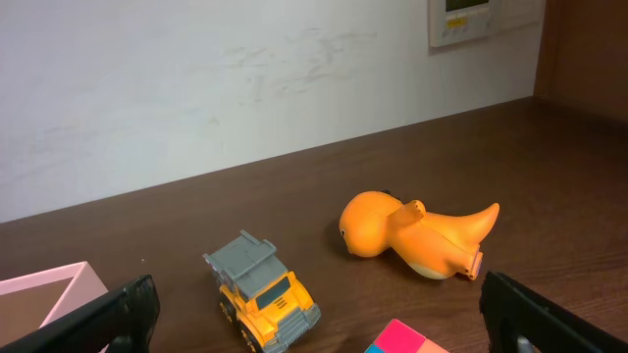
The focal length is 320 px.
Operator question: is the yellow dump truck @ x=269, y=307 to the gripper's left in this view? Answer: Yes
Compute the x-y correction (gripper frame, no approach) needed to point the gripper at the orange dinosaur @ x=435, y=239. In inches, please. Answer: It's 4 inches right and 4 inches down.
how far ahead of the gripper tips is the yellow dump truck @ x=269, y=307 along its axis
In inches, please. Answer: Around 5 inches forward.
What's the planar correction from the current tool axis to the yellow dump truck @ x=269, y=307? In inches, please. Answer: Shift 1 inch left and 5 inches down.
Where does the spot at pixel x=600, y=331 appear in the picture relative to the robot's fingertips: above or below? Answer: In the picture, the spot at pixel x=600, y=331 is below the robot's fingertips.
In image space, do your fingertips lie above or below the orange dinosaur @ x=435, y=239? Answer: In the photo, the fingertips are below the orange dinosaur @ x=435, y=239.
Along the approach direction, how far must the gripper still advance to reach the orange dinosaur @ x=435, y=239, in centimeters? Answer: Roughly 15 centimeters.
